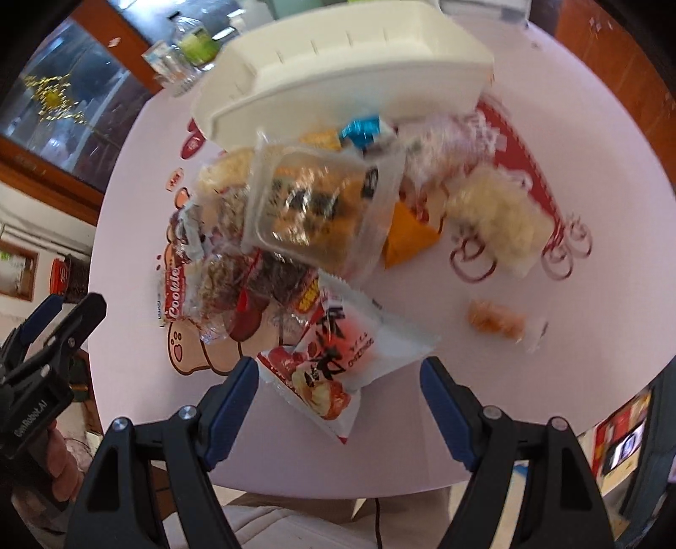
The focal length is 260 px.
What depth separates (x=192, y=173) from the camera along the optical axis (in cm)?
29.1

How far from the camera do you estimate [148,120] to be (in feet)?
1.29

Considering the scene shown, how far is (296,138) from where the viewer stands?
247 millimetres

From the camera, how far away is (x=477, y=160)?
0.590 feet

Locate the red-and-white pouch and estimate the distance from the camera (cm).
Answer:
(338, 359), 14.6 cm

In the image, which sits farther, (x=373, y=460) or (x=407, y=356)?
(x=373, y=460)

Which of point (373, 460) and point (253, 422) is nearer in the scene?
point (373, 460)

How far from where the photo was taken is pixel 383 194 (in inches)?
6.57

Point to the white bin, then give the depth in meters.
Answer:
(338,72), 0.161 meters

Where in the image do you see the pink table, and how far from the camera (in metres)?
[549, 380], 0.161 metres

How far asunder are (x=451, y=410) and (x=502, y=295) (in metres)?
0.15

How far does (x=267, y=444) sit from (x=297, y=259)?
6.81 inches

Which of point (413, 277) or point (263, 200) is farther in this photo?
point (413, 277)

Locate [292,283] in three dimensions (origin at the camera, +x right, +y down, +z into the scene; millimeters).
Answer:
(-38, -6, 210)

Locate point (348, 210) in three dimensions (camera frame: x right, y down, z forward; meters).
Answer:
(0.007, -0.055, 0.169)

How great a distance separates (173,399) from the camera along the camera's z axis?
23.8cm

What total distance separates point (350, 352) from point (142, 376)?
297 mm

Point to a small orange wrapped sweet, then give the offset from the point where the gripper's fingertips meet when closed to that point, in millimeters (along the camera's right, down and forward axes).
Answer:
[498, 321], offset (121, -13, 41)

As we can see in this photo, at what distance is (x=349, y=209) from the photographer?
0.556 ft

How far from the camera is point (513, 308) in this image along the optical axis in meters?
0.18

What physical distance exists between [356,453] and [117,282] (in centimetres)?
41.1
